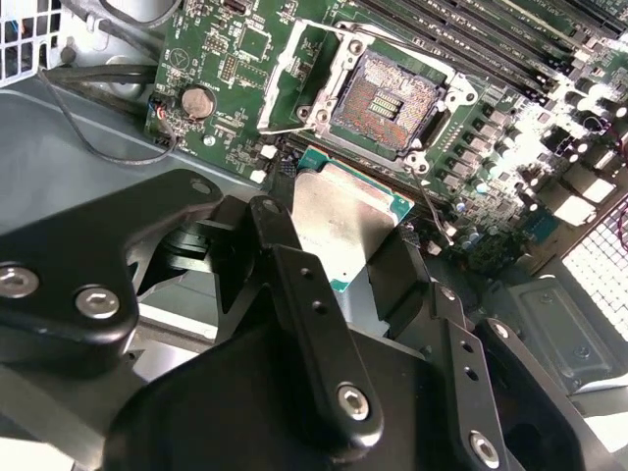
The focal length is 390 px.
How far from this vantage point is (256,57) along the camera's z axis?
0.24 metres

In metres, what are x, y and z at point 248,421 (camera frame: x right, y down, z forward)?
(-0.010, 0.030, 0.061)

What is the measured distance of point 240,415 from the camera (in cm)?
6.1

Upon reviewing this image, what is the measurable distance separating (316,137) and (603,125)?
0.601 ft

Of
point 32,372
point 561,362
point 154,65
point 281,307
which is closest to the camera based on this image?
point 32,372

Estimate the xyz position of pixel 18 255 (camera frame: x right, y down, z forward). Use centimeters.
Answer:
(-4.8, 0.4, 6.3)

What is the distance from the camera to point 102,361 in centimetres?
6.0

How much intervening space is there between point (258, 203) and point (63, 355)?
6.6 cm

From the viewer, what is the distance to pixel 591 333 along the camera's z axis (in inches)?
9.18

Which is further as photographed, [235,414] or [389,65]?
[389,65]

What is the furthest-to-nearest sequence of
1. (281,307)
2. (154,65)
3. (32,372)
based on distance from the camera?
(154,65) > (281,307) > (32,372)

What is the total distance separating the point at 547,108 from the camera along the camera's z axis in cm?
23.9

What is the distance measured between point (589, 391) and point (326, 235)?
0.18 metres

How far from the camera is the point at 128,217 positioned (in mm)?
83

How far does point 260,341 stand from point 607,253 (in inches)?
10.53

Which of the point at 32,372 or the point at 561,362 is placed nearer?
the point at 32,372

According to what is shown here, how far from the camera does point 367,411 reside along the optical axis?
0.06 metres

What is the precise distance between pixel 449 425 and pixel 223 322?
0.205 ft

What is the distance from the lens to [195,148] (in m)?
0.28

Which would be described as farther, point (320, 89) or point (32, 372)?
point (320, 89)

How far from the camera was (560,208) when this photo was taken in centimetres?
26.6

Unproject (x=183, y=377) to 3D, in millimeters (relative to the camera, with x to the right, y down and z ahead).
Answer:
(-21, 23, 63)

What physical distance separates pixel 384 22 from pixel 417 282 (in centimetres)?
17.4
